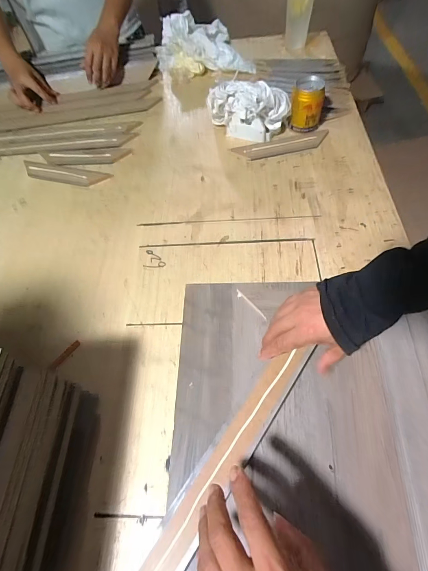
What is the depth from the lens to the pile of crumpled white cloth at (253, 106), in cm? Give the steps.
Opposite edges: (207, 99), (290, 109)
True size parallel to the image plane ≈ 18.1 cm
Size in pixels = sqrt((290 - 207)^2 + (109 - 99)^2) = 84 px
Focal length ≈ 290 px
Depth = focal length * true size / size in pixels = 290 * 18.1 / 84 = 62.5 cm
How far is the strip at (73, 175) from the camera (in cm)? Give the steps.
Opposite edges: (24, 163), (110, 178)
True size parallel to the image plane ≈ 19.0 cm
Size in pixels = sqrt((110 - 24)^2 + (178 - 163)^2) = 87 px
Depth = focal length * true size / size in pixels = 290 * 19.0 / 87 = 63.3 cm
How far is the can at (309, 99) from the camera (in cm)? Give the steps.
Opposite edges: (309, 75), (305, 131)
True size parallel to the image plane ≈ 11.9 cm
Size in pixels = sqrt((309 - 305)^2 + (131 - 75)^2) = 56 px
Depth = focal length * true size / size in pixels = 290 * 11.9 / 56 = 61.6 cm
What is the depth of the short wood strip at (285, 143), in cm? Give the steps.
Opposite edges: (231, 151), (328, 132)
True size parallel to the image plane ≈ 21.5 cm
Size in pixels = sqrt((328 - 231)^2 + (151 - 132)^2) = 99 px
Depth = focal length * true size / size in pixels = 290 * 21.5 / 99 = 63.0 cm
